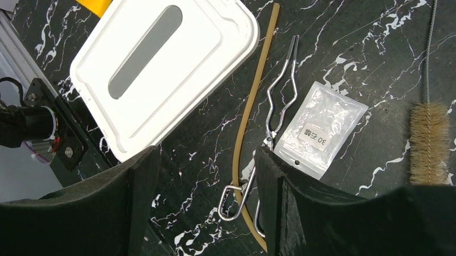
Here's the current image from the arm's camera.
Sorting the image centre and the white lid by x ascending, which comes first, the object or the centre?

the object

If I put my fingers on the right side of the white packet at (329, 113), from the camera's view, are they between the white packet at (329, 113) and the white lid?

no

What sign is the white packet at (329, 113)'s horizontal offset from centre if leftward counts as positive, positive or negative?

negative

